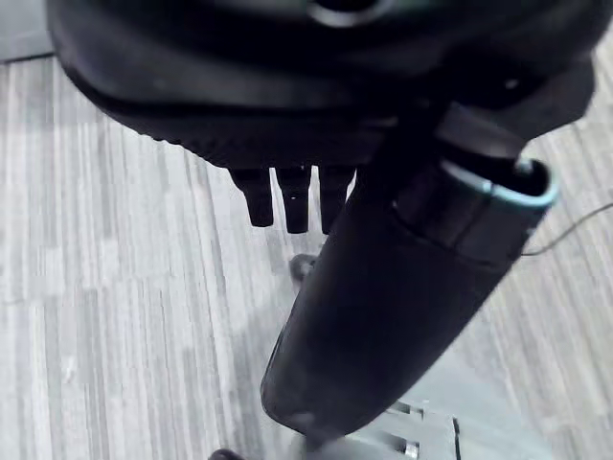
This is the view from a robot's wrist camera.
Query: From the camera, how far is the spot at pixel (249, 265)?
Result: 65.8 cm.
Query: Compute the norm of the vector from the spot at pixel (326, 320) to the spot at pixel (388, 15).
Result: Around 5.6 cm.
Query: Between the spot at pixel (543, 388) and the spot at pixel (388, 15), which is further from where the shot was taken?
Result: The spot at pixel (543, 388), it's more distant.
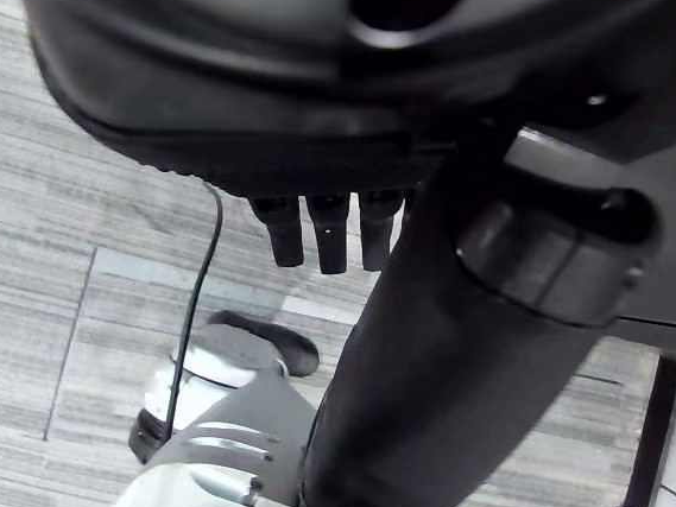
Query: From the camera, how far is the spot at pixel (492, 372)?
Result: 5.4 cm.
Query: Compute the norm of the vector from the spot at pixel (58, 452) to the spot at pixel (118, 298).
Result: Around 27.3 cm.
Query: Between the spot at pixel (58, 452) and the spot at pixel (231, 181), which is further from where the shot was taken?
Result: The spot at pixel (58, 452), it's more distant.
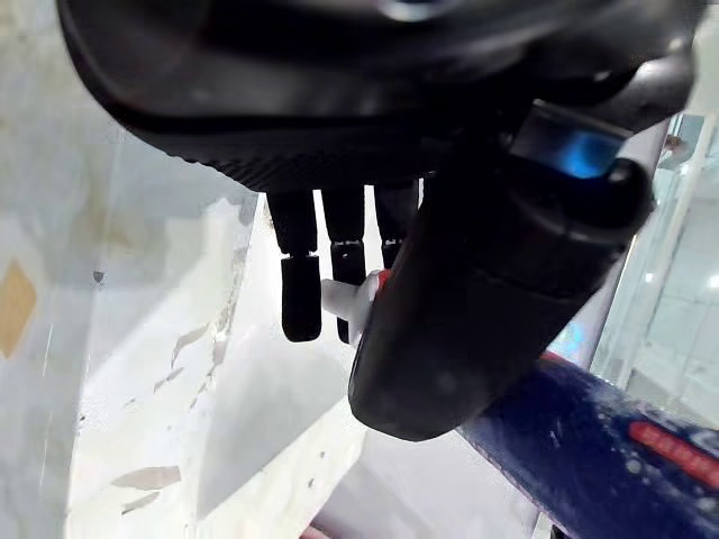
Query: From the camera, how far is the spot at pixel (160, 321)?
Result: 17.7 cm.
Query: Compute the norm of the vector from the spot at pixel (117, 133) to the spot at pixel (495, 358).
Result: Around 15.6 cm.
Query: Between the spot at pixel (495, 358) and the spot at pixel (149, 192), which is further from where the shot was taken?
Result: The spot at pixel (149, 192), it's more distant.
